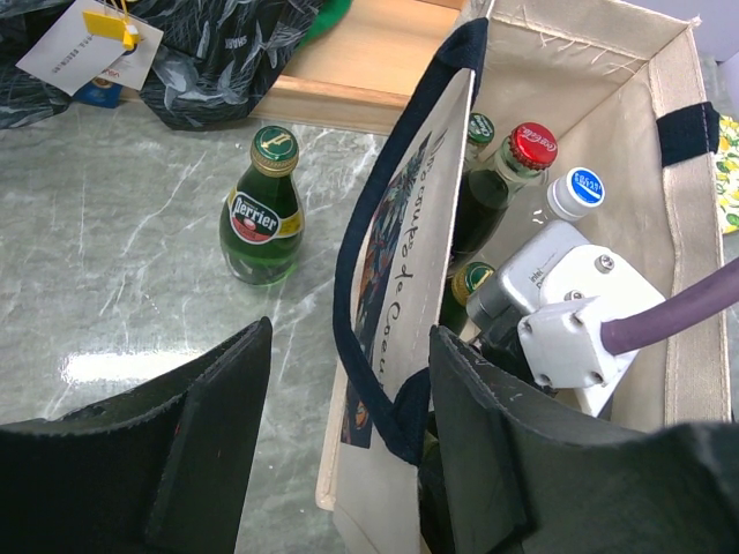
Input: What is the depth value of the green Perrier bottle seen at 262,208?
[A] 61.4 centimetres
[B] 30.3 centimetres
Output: B
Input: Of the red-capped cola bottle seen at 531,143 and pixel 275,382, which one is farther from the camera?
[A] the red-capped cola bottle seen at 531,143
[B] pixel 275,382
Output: B
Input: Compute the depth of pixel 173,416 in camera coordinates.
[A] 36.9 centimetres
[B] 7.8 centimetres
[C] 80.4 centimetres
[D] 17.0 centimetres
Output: B
